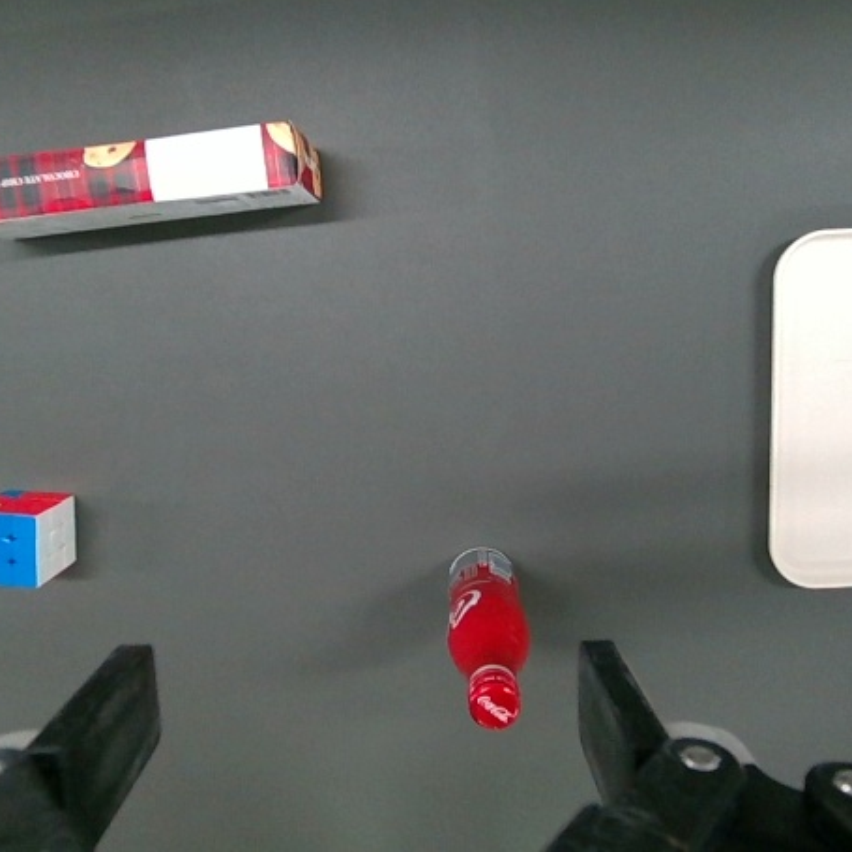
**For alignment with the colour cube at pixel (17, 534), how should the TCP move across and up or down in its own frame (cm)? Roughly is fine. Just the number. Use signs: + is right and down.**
-27, 9

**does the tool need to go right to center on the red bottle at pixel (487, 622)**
Yes

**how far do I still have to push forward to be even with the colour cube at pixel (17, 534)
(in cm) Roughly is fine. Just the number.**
34

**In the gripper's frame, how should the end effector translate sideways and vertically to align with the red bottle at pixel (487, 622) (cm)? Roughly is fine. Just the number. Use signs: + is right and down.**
6, 12

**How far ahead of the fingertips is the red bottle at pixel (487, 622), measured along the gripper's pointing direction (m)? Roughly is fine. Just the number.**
0.26

